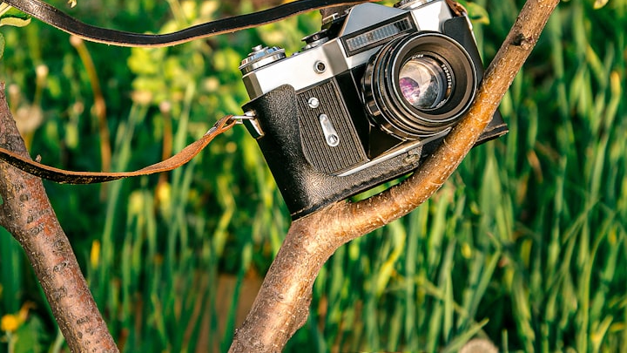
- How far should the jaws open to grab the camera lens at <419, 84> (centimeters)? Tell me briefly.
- Measured across, the camera lens at <419, 84> comes to 6.1 cm.
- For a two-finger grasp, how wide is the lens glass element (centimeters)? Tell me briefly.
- The lens glass element measures 2.8 cm across.
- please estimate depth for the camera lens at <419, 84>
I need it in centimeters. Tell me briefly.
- The estimated depth of the camera lens at <419, 84> from the camera is 68.1 cm.
